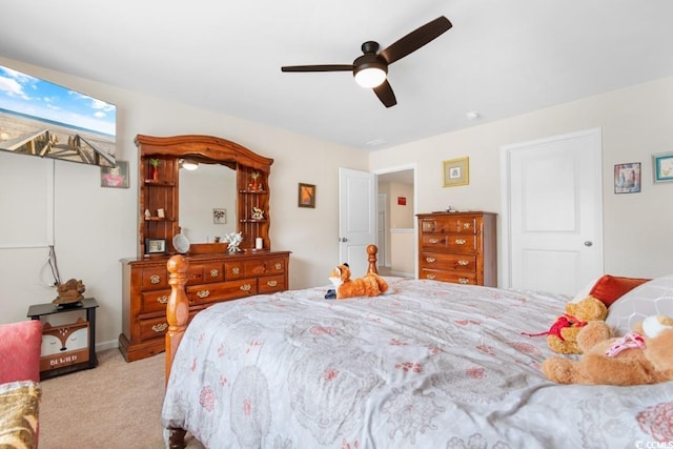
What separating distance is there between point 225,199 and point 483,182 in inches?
124

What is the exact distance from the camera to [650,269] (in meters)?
2.74

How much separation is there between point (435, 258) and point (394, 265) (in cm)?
351

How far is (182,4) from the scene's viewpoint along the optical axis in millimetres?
1803

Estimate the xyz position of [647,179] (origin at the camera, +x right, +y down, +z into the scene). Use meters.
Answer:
(2.79, -0.41, 2.74)

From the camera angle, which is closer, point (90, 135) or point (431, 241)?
point (90, 135)

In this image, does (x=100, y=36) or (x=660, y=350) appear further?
(x=100, y=36)

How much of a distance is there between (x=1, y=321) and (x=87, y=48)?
2199 millimetres

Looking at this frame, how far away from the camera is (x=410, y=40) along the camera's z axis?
1.79 metres

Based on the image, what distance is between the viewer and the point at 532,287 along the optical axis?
3496 mm

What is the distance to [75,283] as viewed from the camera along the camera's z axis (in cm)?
247

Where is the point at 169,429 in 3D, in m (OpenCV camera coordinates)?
(-0.77, 0.94, 1.40)

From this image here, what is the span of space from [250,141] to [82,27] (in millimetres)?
1897

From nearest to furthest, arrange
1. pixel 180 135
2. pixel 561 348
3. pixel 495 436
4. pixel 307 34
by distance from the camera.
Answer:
pixel 495 436
pixel 561 348
pixel 307 34
pixel 180 135

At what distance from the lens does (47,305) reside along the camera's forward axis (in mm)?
2459

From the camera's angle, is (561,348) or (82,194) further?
(82,194)

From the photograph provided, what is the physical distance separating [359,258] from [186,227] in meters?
2.57

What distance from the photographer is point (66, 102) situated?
234 cm

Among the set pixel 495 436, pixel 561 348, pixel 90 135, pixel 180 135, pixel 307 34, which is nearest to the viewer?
pixel 495 436

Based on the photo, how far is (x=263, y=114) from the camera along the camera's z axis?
139 inches

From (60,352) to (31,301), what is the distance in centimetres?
59

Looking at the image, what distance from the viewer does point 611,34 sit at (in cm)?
205

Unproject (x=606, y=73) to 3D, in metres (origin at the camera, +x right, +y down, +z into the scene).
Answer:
(2.27, -1.27, 2.57)
